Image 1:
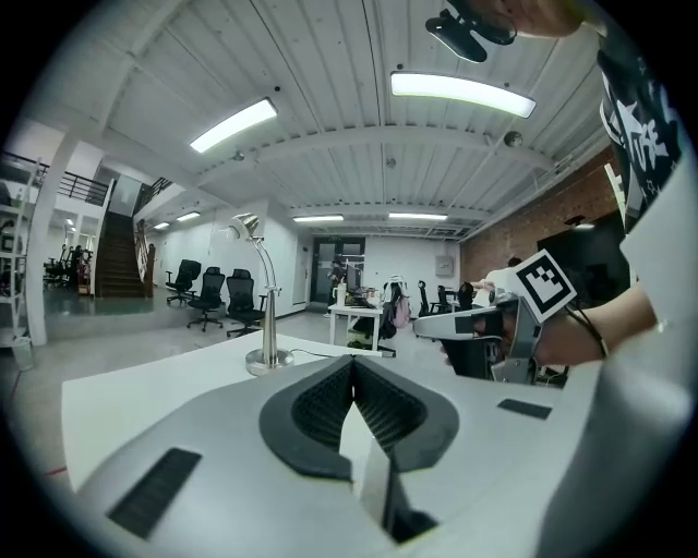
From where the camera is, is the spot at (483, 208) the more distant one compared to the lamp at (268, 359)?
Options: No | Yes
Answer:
Yes
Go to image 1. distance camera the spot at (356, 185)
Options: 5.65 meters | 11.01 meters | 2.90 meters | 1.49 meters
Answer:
2.90 meters
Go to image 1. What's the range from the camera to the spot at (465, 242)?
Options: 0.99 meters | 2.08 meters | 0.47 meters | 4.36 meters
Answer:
4.36 meters
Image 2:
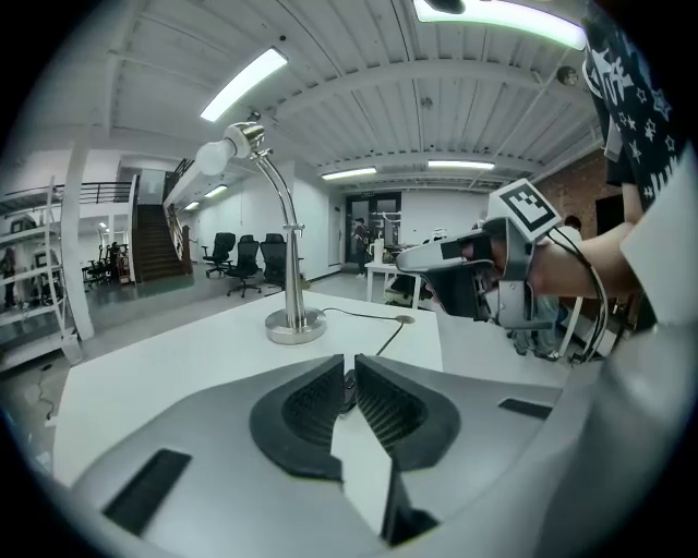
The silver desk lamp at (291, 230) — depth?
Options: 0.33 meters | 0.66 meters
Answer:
0.33 meters
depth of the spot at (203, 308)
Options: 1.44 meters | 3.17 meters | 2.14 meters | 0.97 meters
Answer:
2.14 meters
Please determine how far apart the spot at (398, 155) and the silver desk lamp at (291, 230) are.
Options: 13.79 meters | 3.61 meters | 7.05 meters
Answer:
3.61 meters
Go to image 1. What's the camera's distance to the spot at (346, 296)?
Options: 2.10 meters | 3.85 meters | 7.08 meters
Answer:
2.10 meters
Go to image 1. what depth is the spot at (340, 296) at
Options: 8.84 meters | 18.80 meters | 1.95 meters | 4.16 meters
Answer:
1.95 meters
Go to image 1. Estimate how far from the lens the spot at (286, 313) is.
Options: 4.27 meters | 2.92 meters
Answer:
4.27 meters
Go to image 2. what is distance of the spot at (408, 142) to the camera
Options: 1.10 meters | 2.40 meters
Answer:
2.40 meters
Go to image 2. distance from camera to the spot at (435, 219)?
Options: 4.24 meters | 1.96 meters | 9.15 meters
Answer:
4.24 meters
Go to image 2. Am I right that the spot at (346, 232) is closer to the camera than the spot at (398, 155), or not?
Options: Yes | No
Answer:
No
